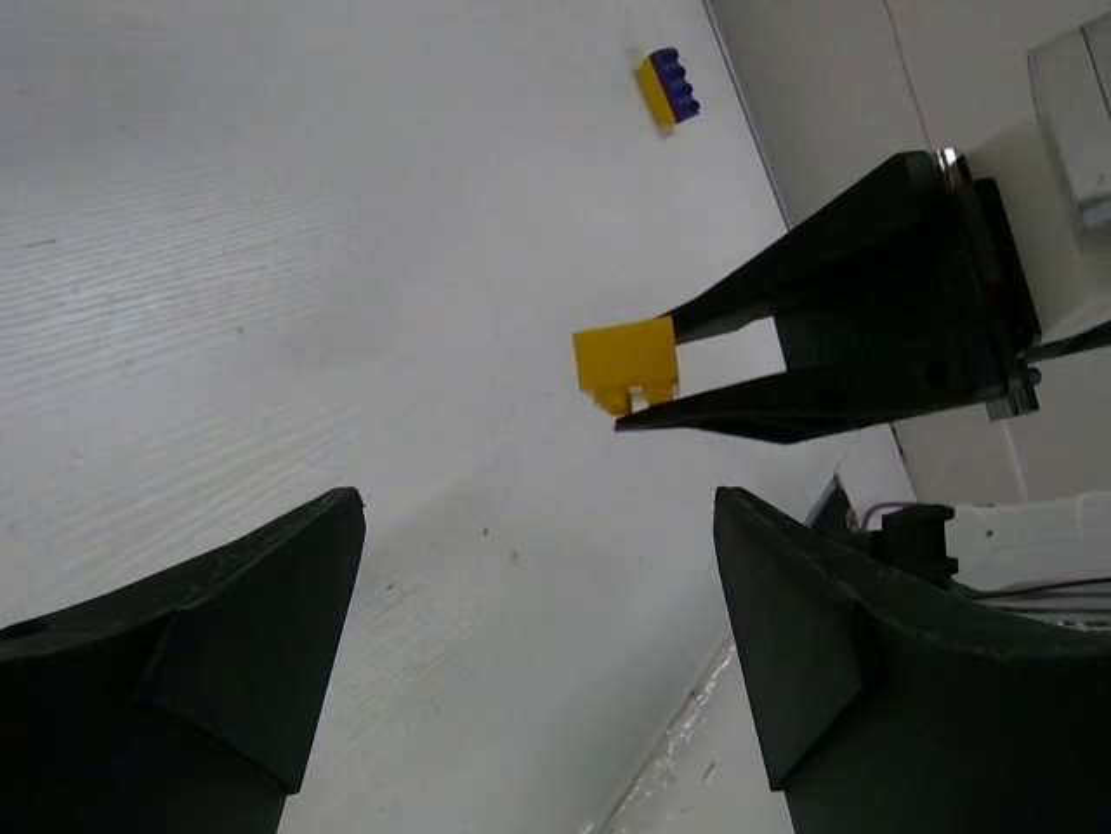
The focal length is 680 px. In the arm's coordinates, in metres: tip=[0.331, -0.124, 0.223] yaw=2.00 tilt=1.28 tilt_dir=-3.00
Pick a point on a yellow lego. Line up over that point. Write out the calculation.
Yellow lego: at (622, 360)
Going straight down, the gripper lands at: (216, 560)
Offset right in the picture: about 0.057 m
Offset up in the picture: about 0.054 m
Picture right, in the arm's axes = (cos(yaw), sin(yaw)) = (cos(2.00), sin(2.00)) = (-0.416, 0.909)
Picture up, in the arm's axes = (-sin(yaw), cos(yaw)) = (-0.909, -0.416)
Move = offset right * picture right + offset up * picture up = 0.057 * (-0.416, 0.909) + 0.054 * (-0.909, -0.416) = (-0.073, 0.029) m
New position = tip + move = (0.331, -0.124) + (-0.073, 0.029) = (0.258, -0.095) m
Length of the move = sqrt((-0.073)^2 + 0.029^2) = 0.079 m
Already lined up (within 0.02 m)? 0.079 >= 0.02, so no
